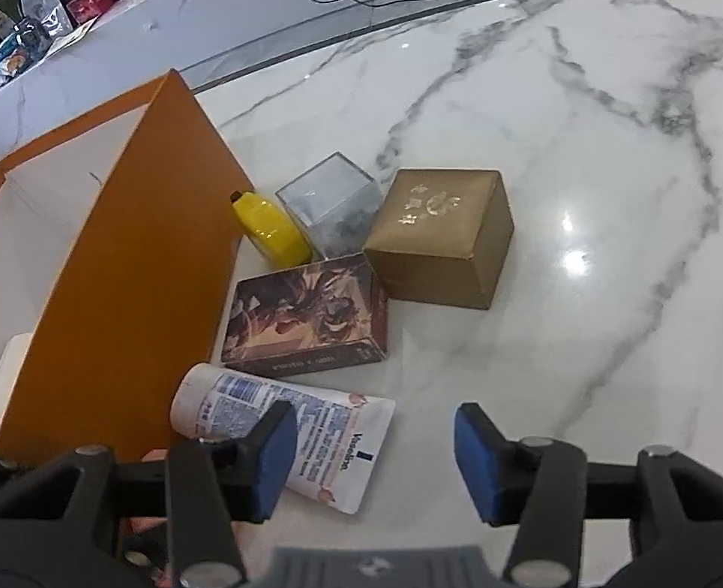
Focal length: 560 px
Is the surface at [691, 496] farther from the camera than the surface at [540, 306], or is it the other way around? Answer in a sentence.
=> That would be the surface at [540, 306].
Along the viewing direction, how far away is the surface at [492, 51]? Tell me briefly.
=> About 0.426 m from the camera.
Would the surface at [184, 142] be farther from the viewpoint than the surface at [427, 379]?
=> Yes
Is the surface at [208, 513] further back in the scene than the surface at [706, 75]?
=> No
How far is the surface at [492, 51] away from the surface at [540, 306]? Tell me briefly.
=> Around 0.258 m.
How far do you reckon the surface at [184, 142] is from the surface at [691, 496]? Tell me briefly.
=> Looks like 0.344 m.
